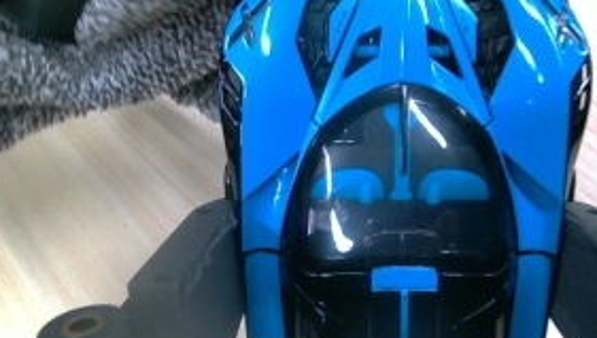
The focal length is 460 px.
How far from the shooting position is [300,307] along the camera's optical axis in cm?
7.8

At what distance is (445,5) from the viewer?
0.071 meters

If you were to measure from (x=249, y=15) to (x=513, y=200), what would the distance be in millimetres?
52

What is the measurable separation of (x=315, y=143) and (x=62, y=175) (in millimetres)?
171

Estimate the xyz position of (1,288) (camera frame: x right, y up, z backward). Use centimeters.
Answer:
(-11.6, -4.7, -19.3)

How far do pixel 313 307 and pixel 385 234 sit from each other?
0.017 m

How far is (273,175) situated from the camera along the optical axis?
7.8 cm

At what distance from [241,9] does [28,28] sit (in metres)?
0.071

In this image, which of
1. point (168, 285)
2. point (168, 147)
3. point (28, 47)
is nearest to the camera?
point (168, 285)

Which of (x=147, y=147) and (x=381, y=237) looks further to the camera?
(x=147, y=147)

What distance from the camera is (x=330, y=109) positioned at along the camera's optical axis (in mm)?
75

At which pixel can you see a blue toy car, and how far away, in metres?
(402, 158), 0.073 metres

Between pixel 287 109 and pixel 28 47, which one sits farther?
pixel 28 47

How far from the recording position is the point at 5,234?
0.204 m

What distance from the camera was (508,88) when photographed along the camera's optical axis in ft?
0.233

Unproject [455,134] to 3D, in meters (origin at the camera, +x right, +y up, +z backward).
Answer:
(0.025, 0.005, -0.072)

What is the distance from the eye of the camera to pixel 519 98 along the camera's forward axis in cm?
7.1

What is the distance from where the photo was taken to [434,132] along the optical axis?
7.2 centimetres
